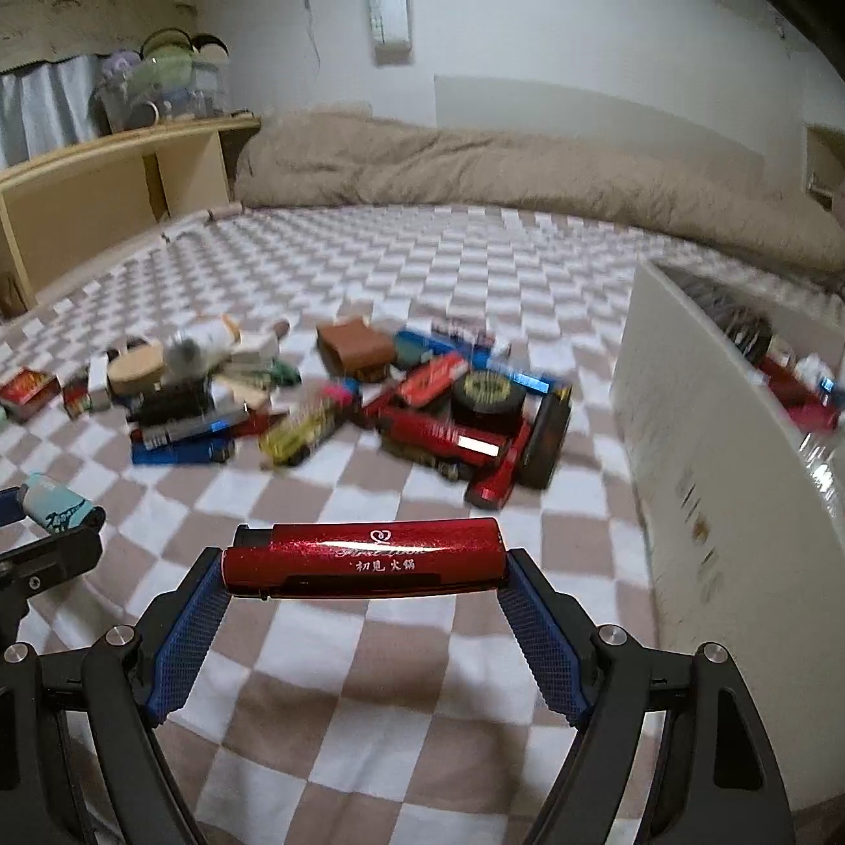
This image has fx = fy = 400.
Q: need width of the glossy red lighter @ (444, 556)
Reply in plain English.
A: Approximately 21 millimeters.
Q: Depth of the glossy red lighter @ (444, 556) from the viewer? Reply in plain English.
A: Estimated at 106 millimeters.
